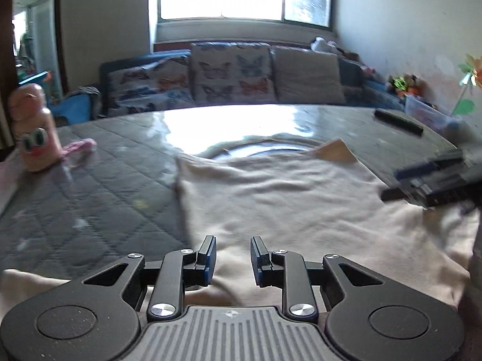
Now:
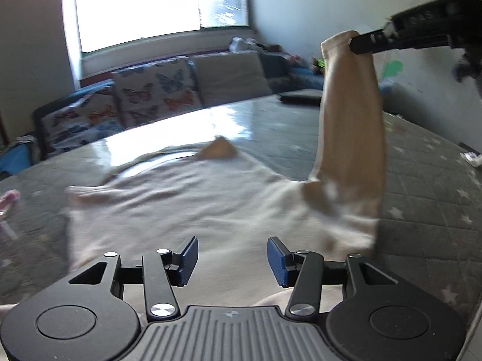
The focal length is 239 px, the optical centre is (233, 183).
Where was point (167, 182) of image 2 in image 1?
[292, 173]
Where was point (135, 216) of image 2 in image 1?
[262, 203]
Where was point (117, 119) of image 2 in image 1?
[188, 90]
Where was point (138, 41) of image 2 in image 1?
[218, 19]
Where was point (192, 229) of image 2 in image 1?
[331, 231]
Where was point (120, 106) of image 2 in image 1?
[193, 78]
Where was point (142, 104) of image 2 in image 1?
[216, 81]
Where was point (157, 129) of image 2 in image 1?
[261, 112]
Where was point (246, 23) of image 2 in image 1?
[327, 25]
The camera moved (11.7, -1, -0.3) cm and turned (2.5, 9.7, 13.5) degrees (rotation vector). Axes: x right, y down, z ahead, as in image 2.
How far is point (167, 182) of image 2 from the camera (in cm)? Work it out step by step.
In image 1: (292, 173)
Lens distortion: small
Without the rotation = (292, 173) rotated by (-2.5, -9.7, -13.5) degrees = (248, 175)
Disparity in x = 248 − 167 = 81 px
Pixels from centre = 248 − 233 = 15 px
Depth = (focal length × move right − pixels from centre × move ahead) ÷ disparity = (239 × 11.7 − 15 × (-0.3)) ÷ 81 = (2796.3 − (-4.5)) ÷ 81 = 2800.8 ÷ 81 = 34.6 cm
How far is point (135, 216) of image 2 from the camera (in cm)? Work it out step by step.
In image 1: (262, 203)
Lens distortion: too large to triangulate
Estimated depth ≈ 27.7 cm
